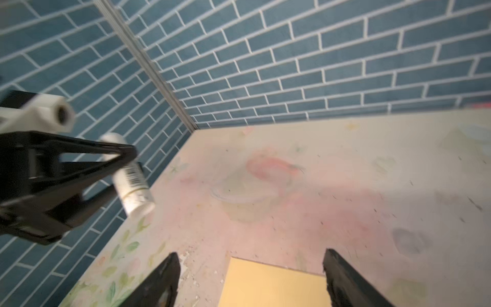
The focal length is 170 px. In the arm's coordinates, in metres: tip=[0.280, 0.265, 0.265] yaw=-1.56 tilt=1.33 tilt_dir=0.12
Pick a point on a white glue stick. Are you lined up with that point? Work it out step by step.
White glue stick: at (132, 180)
Going straight down, the gripper lands: below the picture
Offset right in the picture: about -0.113 m
Offset up in the picture: about 0.077 m
Picture right, in the arm's axes = (cos(yaw), sin(yaw)) = (cos(-1.56), sin(-1.56)) = (0.011, -1.000)
Picture up, in the arm's axes = (-sin(yaw), cos(yaw)) = (1.000, 0.011)
Move = offset right * picture right + offset up * picture up = -0.113 * (0.011, -1.000) + 0.077 * (1.000, 0.011) = (0.076, 0.114) m
Goal = tip + move = (0.280, 0.265) + (0.076, 0.114) = (0.356, 0.379) m
Distance to move = sqrt(0.076^2 + 0.114^2) = 0.137 m
Lined up (within 0.02 m)? 0.137 >= 0.02, so no
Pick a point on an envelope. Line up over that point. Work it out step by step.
Envelope: at (273, 284)
Going straight down, the gripper lands: below the picture
Offset right in the picture: about -0.059 m
Offset up in the picture: about 0.056 m
Picture right, in the arm's axes = (cos(yaw), sin(yaw)) = (cos(-1.56), sin(-1.56)) = (0.011, -1.000)
Picture up, in the arm's axes = (-sin(yaw), cos(yaw)) = (1.000, 0.011)
Move = offset right * picture right + offset up * picture up = -0.059 * (0.011, -1.000) + 0.056 * (1.000, 0.011) = (0.055, 0.060) m
Goal = tip + move = (0.280, 0.265) + (0.055, 0.060) = (0.335, 0.325) m
Distance to move = sqrt(0.055^2 + 0.060^2) = 0.081 m
Lined up to begin with (within 0.02 m)? 0.081 >= 0.02, so no
